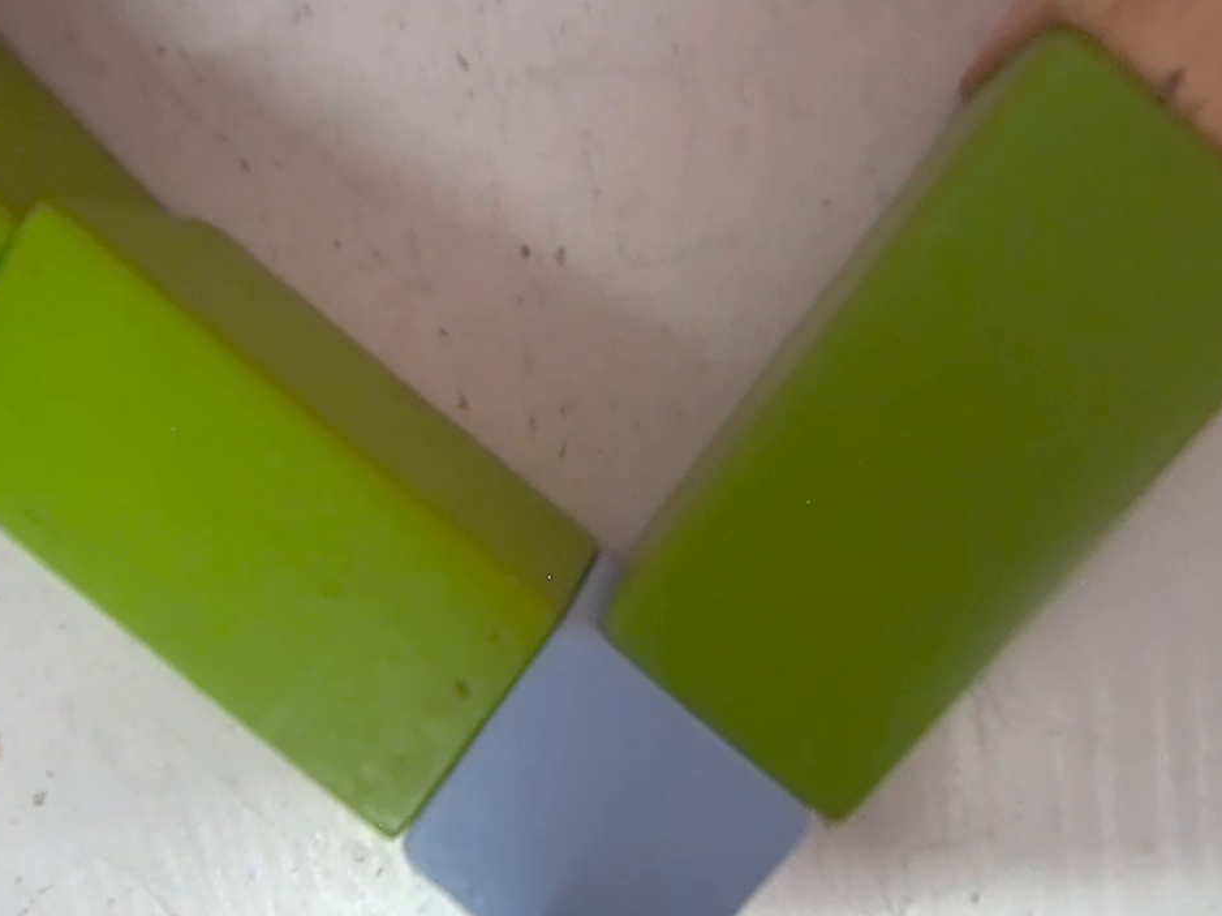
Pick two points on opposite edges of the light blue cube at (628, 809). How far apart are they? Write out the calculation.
Real size ≈ 2.9 cm
Edge pixels: (504, 703), (742, 906)
Apparent size = √((742 - 504)² + (906 - 703)²) = 313 px
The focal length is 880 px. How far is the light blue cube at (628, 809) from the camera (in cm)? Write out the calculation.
Depth = focal length × real size / apparent size = 880 × 2.9 / 313 = 8.2 cm
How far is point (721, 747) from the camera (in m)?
0.082
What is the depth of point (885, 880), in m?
0.118
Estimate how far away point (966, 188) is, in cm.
7.2
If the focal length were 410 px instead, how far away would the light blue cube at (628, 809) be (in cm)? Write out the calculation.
Depth = focal length × real size / apparent size = 410 × 2.9 / 313 = 3.8 cm
